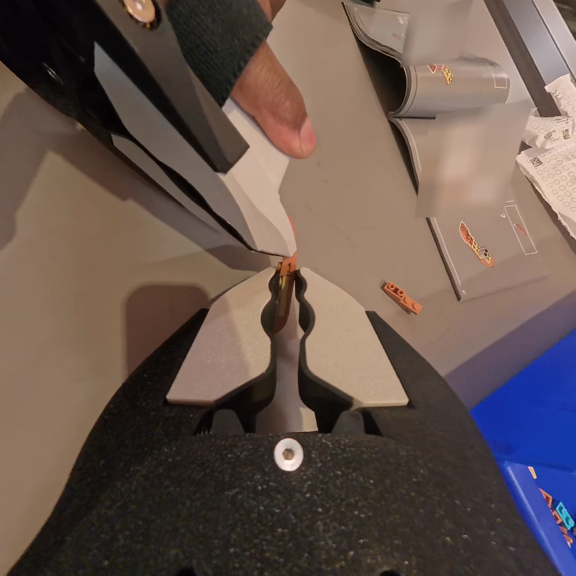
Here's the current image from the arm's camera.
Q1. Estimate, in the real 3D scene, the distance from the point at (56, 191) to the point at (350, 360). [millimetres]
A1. 201

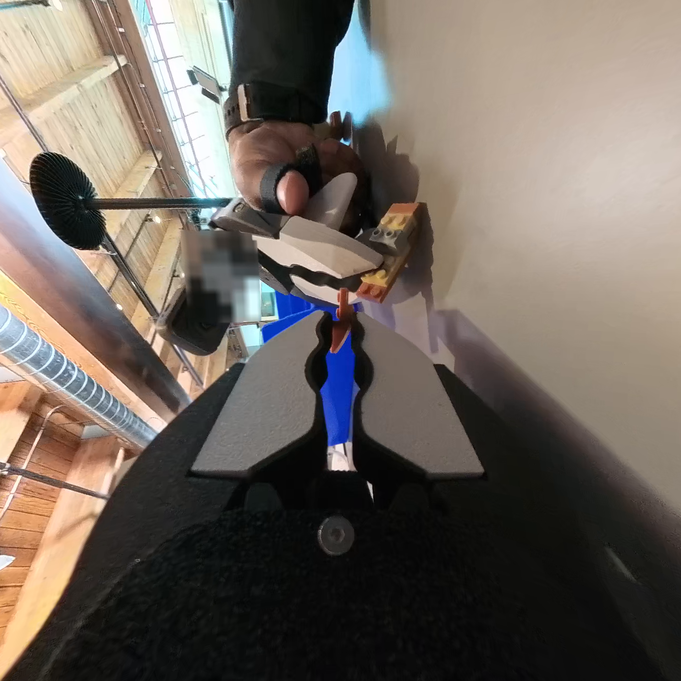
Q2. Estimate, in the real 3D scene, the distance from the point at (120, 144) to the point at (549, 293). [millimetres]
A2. 6436

